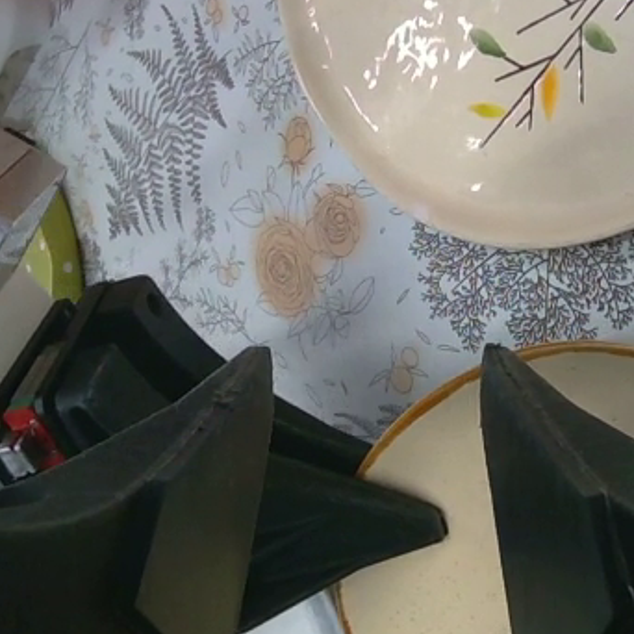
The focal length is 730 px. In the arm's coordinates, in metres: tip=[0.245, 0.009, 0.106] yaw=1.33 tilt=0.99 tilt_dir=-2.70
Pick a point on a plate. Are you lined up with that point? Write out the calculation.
Plate: pixel (557, 17)
Where the gripper would land if it went straight down: (601, 292)
Error right in the picture ≈ -0.013 m
Error up in the picture ≈ 0.079 m
Picture right, in the arm's axes = (cos(yaw), sin(yaw)) = (cos(1.33), sin(1.33)) = (0.238, 0.971)
Picture up, in the arm's axes = (-sin(yaw), cos(yaw)) = (-0.971, 0.238)
Move = error right × picture right + error up × picture up = -0.013 × (0.238, 0.971) + 0.079 × (-0.971, 0.238) = (-0.080, 0.006) m
New position = tip + move = (0.245, 0.009) + (-0.080, 0.006) = (0.165, 0.015) m
Length of the move = √((-0.080)² + 0.006²) = 0.080 m
Lined up (within 0.02 m)? 0.080 ≥ 0.02, so no
